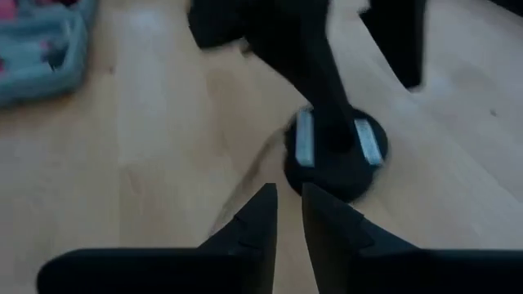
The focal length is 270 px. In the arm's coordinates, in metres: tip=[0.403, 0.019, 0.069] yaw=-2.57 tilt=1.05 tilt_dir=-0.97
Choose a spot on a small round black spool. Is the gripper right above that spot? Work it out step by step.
Small round black spool: pixel (341, 172)
Where the gripper would land: (286, 250)
Gap right in the image ≈ 0.035 m
Gap up in the image ≈ 0.036 m
Image right, in the arm's axes = (cos(yaw), sin(yaw)) = (cos(-2.57), sin(-2.57)) = (-0.841, -0.541)
Image up, in the arm's axes = (-sin(yaw), cos(yaw)) = (0.541, -0.841)
Move = gap right × image right + gap up × image up = 0.035 × (-0.841, -0.541) + 0.036 × (0.541, -0.841) = (-0.010, -0.049) m
New position = tip + move = (0.403, 0.019) + (-0.010, -0.049) = (0.393, -0.030) m
Distance to move = √((-0.010)² + (-0.049)²) = 0.050 m
Lined up (within 0.02 m)? 0.050 ≥ 0.02, so no
